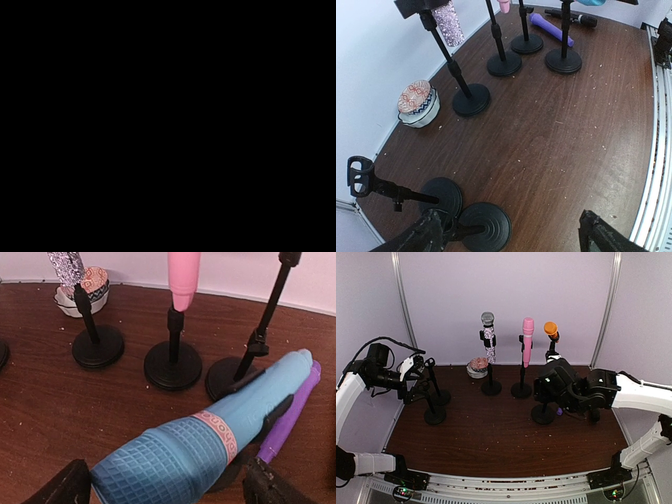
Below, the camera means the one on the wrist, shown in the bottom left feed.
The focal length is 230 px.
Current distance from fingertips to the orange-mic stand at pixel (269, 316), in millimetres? 242
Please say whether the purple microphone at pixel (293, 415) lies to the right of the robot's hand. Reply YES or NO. YES
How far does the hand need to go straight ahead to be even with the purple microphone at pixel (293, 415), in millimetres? 206
